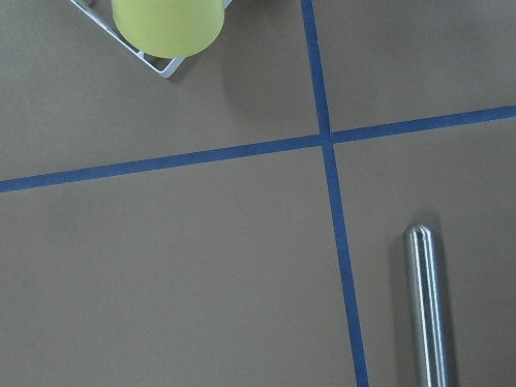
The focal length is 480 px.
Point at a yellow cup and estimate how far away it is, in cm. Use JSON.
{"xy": [169, 11], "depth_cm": 28.9}
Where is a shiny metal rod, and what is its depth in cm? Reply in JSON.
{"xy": [419, 242], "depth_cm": 38.5}
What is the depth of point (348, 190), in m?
0.404
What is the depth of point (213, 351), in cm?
40.2
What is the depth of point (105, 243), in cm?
40.8
